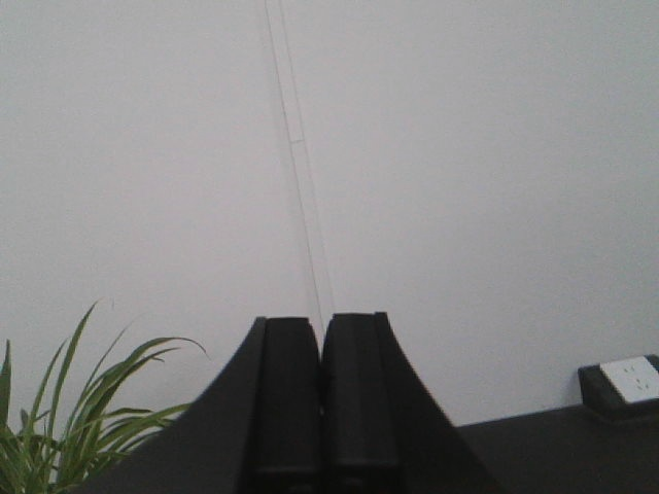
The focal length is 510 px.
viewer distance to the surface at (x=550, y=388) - 94 cm
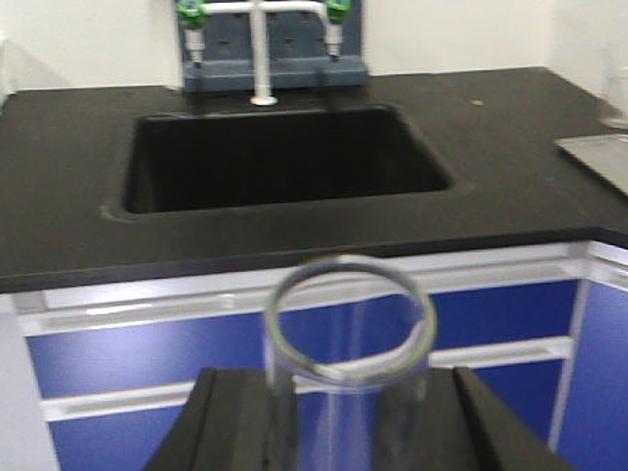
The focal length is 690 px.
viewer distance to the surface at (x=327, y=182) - 144 cm
